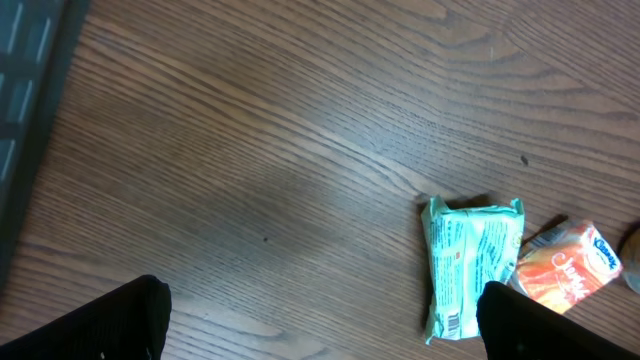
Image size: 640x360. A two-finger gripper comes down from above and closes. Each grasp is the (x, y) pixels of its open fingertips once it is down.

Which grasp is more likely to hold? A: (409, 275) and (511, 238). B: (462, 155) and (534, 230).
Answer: A

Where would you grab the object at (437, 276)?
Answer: [[400, 241], [479, 294]]

